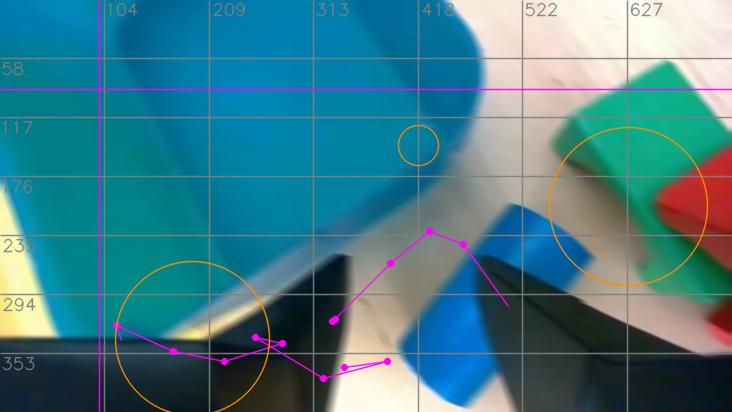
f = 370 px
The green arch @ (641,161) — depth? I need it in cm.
~9.5 centimeters.
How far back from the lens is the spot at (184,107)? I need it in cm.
~16.6 centimeters.
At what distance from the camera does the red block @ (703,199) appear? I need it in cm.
~8.2 centimeters.
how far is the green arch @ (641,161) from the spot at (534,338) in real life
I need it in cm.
~5.8 centimeters.
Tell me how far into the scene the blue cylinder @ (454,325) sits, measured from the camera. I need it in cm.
~11.1 centimeters.
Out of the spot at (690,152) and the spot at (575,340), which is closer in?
The spot at (575,340).
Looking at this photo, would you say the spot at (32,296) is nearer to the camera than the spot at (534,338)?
No.
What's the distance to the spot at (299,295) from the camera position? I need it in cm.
~7.8 centimeters.
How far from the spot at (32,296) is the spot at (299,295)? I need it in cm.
~18.2 centimeters.
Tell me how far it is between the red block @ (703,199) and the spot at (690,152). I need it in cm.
~1.8 centimeters.
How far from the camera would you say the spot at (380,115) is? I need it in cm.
~14.4 centimeters.
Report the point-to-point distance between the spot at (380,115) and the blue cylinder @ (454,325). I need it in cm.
~8.2 centimeters.
